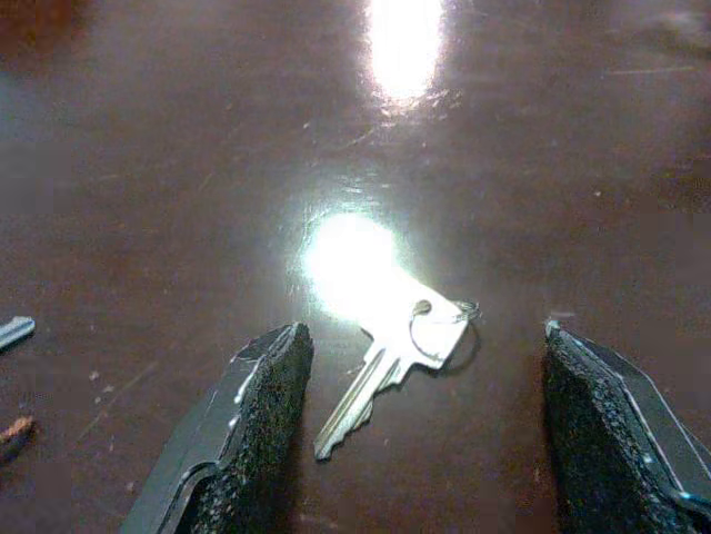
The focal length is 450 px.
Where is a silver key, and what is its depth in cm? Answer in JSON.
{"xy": [393, 327], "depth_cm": 11.8}
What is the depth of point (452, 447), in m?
0.102
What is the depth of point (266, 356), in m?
0.090
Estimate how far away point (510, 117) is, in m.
0.159
